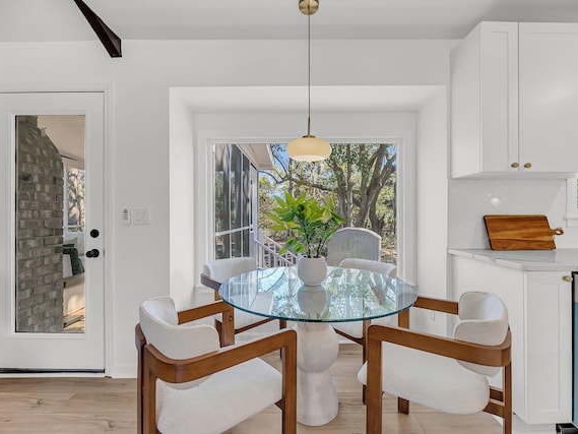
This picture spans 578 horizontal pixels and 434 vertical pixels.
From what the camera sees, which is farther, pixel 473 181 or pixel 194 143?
pixel 194 143

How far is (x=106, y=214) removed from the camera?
7.86ft

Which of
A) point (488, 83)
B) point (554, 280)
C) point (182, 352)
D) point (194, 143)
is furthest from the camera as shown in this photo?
point (194, 143)

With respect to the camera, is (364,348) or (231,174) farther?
(231,174)

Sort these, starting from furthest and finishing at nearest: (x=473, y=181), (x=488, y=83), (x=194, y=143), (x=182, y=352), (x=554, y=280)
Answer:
(x=194, y=143) → (x=473, y=181) → (x=488, y=83) → (x=554, y=280) → (x=182, y=352)

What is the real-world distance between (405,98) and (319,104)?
0.69 meters

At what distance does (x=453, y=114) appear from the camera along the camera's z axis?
2.28 meters

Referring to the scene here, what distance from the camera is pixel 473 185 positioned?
92.5 inches

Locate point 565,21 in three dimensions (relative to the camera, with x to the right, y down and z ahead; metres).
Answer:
(1.90, -1.34, 2.16)

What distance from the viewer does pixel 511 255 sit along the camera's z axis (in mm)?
2003

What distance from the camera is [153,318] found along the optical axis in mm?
1161

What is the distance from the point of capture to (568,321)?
1.64 meters

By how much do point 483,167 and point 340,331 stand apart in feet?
4.56

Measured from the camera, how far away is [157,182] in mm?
2372

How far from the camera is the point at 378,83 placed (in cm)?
231

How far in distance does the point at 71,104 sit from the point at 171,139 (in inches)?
30.5

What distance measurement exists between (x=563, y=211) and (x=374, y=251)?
1445 mm

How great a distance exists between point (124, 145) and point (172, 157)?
34 cm

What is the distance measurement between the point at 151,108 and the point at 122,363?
1.88 metres

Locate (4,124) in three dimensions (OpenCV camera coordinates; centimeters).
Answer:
(-210, -68, 242)

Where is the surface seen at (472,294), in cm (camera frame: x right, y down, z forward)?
(88, 37, 151)

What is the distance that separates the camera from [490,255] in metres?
1.99

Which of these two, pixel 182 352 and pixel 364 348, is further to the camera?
pixel 364 348
